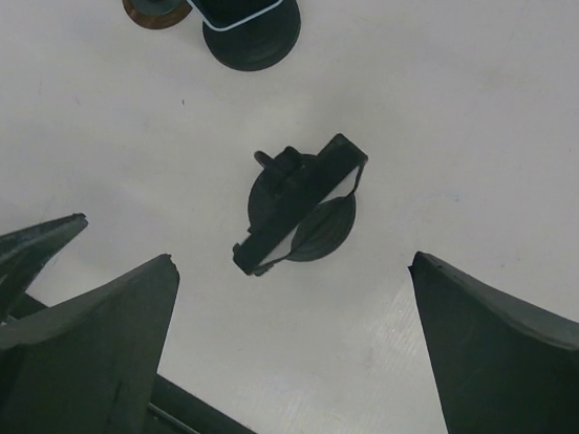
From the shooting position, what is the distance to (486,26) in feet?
1.429

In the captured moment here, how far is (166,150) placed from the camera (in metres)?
0.464

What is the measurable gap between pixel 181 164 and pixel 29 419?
1.336 ft

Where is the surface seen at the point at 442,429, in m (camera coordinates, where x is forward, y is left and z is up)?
(0.388, -0.147, -0.204)

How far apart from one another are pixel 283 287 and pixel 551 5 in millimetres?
417

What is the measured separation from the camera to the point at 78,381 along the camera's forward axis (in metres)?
0.085

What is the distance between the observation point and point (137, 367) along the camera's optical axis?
0.115 metres

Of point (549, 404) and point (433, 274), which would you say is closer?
point (549, 404)

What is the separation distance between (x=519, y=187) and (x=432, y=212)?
0.299 ft

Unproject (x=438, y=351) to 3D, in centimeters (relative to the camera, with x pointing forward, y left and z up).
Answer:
(12.2, -4.5, -4.1)

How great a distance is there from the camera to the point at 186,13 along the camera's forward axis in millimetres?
481

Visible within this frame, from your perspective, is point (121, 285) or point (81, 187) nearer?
point (121, 285)

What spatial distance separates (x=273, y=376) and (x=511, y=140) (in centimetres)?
34.5

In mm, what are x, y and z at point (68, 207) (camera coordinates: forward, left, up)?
(471, 253, 11)

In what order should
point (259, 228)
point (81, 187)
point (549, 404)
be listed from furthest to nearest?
point (81, 187) > point (259, 228) > point (549, 404)

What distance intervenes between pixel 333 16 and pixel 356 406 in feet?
1.375

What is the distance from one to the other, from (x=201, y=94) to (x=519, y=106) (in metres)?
0.345

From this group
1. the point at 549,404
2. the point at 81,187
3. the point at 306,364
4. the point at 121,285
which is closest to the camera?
the point at 549,404

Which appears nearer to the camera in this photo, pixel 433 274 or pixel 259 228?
pixel 433 274

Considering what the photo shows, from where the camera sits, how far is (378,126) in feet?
1.431

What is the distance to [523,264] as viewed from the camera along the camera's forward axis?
0.398m

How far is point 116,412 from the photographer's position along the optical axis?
4.03 inches

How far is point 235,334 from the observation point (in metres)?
0.426
